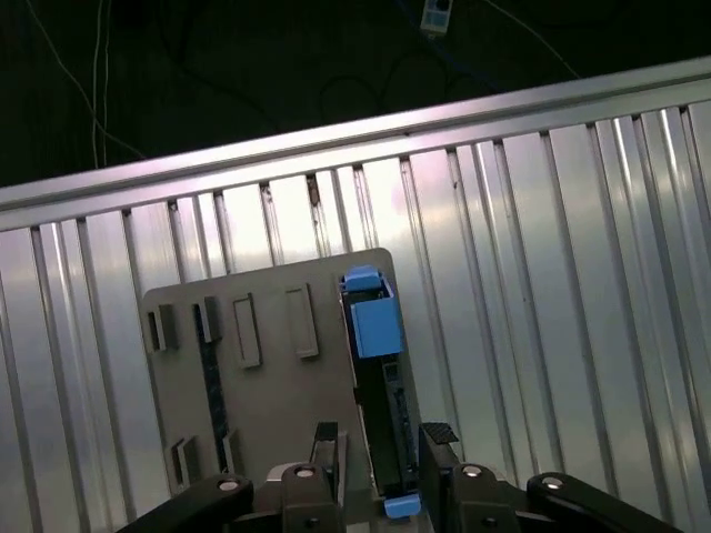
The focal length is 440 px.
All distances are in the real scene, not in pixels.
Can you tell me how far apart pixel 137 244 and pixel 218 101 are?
3.200 feet

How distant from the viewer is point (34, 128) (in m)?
1.235

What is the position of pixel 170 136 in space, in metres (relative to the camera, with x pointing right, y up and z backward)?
(-0.509, 0.382, -1.218)

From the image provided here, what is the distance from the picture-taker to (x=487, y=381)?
0.361 meters

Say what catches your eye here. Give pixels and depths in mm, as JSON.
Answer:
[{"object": "disk", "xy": [377, 372], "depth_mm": 209}, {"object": "grey tray", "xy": [279, 411], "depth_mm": 355}]

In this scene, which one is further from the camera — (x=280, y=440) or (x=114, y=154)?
(x=114, y=154)

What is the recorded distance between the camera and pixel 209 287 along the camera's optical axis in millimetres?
358

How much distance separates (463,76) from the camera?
1.196 m

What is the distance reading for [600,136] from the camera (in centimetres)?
36.5

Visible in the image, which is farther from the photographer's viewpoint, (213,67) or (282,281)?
(213,67)

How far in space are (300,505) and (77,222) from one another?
36.7cm

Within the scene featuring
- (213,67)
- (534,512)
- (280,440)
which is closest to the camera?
(534,512)

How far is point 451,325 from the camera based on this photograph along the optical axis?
14.31 inches

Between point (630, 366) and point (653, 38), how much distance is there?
1.260 meters

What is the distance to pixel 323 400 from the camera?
0.353 metres

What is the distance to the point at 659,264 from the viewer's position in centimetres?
36.2

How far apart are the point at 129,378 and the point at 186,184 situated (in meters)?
0.169

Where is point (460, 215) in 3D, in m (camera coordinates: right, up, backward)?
(0.089, 0.048, -0.369)
